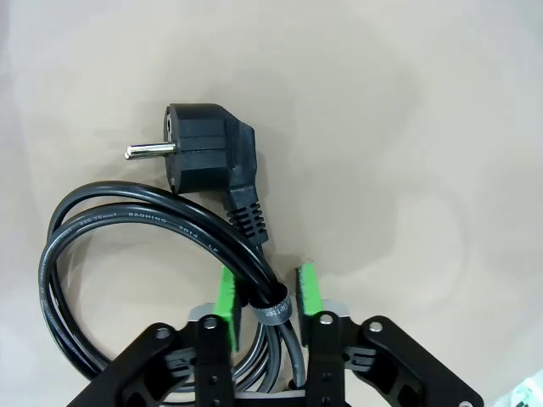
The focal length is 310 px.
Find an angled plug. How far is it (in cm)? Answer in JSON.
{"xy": [199, 153], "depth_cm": 11.2}
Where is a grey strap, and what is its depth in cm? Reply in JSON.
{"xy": [273, 308], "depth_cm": 12.9}
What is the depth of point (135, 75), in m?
0.132
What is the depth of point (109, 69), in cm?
13.0
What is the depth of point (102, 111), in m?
0.135
